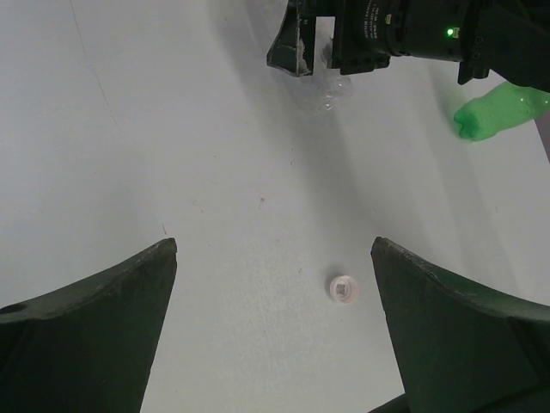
Which is the more distant of pixel [449, 58] and pixel [213, 202]?

pixel [213, 202]

Give me the range from the camera to pixel [72, 88]. (Unit: inches) Just the number.

12.2

Find the distance between pixel [500, 151] and the camera. (Unit: inches) Just the number.

20.5

